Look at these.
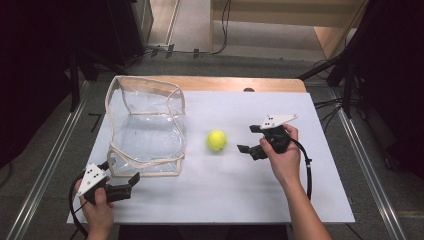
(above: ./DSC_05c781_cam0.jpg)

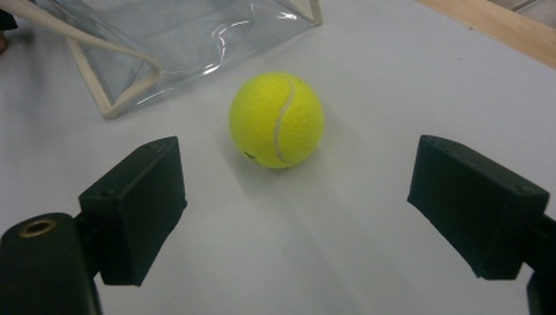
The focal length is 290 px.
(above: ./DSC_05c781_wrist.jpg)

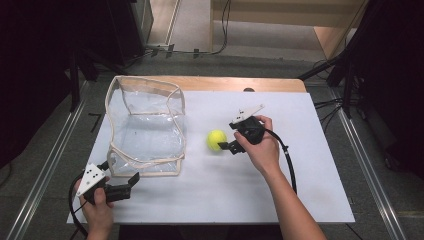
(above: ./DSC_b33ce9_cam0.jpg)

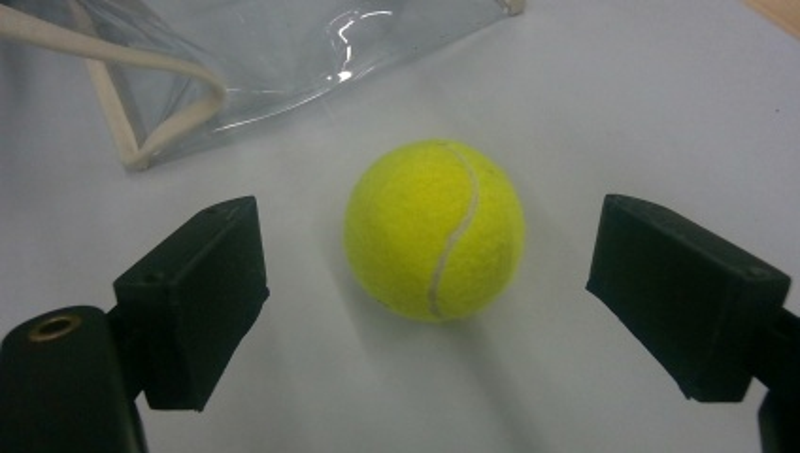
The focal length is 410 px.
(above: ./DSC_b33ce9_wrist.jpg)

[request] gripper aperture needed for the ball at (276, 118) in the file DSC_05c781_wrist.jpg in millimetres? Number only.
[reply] 64
